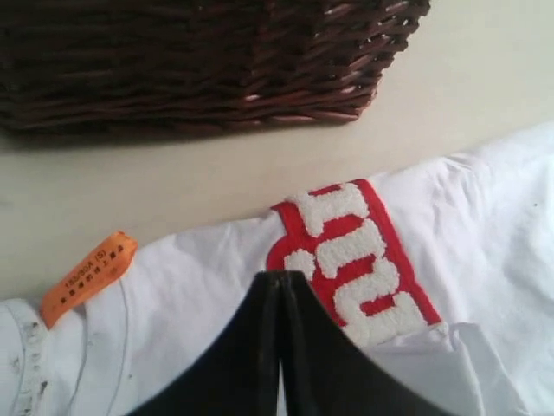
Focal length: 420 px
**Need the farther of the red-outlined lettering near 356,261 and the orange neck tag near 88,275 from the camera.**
The red-outlined lettering.

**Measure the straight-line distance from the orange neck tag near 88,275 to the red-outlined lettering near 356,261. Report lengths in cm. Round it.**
15 cm.

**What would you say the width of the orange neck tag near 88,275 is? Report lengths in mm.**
17 mm.

